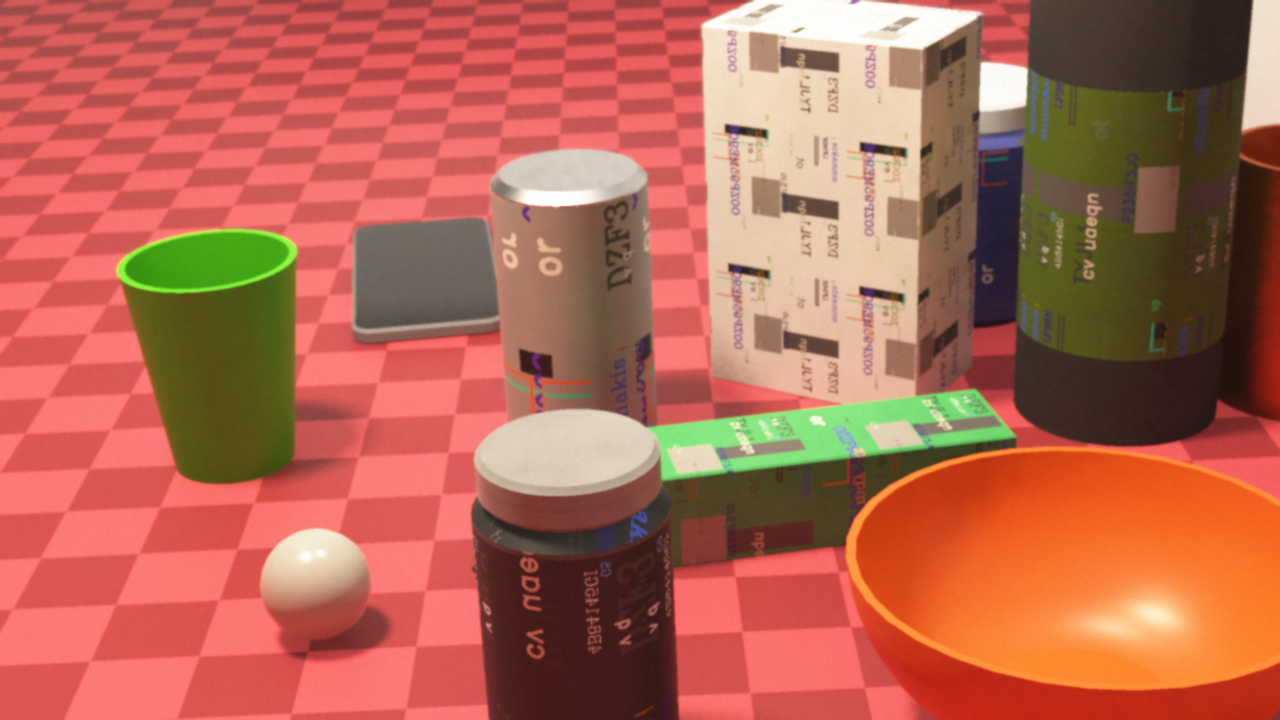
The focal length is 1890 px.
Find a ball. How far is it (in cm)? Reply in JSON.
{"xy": [316, 584], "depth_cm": 66.5}
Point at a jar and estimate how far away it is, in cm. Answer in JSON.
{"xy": [575, 570], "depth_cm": 55.1}
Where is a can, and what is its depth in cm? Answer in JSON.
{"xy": [575, 284], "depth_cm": 77.2}
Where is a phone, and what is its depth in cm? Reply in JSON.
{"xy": [423, 281], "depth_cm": 99.3}
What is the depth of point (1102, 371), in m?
0.791
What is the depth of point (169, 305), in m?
0.762
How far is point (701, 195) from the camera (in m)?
1.128
